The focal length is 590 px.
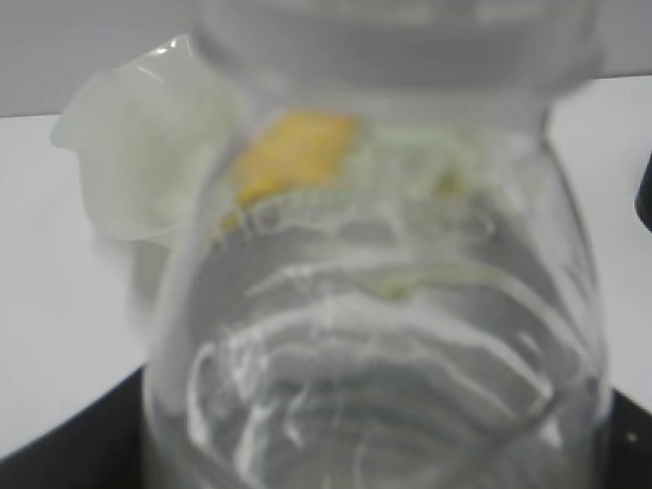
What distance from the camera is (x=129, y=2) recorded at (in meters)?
0.349

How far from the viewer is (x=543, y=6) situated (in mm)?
386

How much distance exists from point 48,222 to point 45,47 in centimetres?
13.4

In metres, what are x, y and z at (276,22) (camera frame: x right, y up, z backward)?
(-0.031, 0.138, -0.360)

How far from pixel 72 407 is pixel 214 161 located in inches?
5.74

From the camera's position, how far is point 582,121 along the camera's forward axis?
0.363 m

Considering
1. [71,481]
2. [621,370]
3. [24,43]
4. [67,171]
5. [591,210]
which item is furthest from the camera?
[24,43]

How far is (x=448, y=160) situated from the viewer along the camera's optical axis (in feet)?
1.031

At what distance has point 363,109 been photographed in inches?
13.82

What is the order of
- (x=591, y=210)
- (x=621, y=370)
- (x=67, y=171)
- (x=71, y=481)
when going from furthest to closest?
(x=67, y=171)
(x=591, y=210)
(x=621, y=370)
(x=71, y=481)

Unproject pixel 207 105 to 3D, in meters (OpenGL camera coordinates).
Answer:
(-0.066, 0.077, -0.326)

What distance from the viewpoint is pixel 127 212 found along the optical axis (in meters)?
0.231

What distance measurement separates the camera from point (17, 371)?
0.715 feet

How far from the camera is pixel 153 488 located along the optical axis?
9.4 cm

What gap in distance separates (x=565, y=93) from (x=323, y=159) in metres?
0.195

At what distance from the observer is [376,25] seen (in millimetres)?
364

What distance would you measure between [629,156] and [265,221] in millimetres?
212

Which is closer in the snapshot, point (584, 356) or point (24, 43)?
point (584, 356)

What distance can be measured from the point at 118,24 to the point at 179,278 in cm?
19.4

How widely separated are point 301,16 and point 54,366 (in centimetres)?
24.6

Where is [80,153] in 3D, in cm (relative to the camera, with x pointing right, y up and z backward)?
(-9.9, 3.7, -24.1)

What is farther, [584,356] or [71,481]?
[584,356]

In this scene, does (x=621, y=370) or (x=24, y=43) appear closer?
(x=621, y=370)
